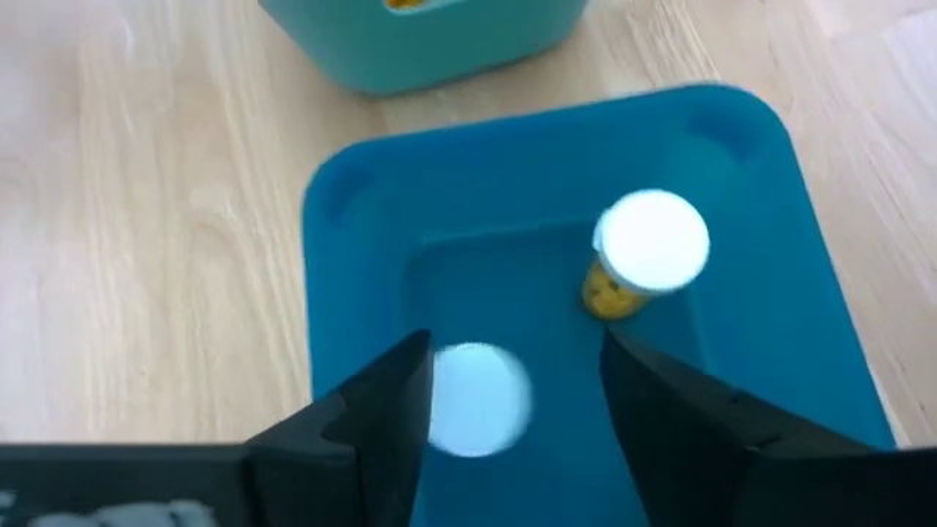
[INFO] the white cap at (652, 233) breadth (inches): 1
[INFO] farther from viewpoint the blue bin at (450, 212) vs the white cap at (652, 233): blue bin
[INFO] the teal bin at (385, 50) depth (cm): 17
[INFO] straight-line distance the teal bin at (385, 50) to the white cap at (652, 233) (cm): 12
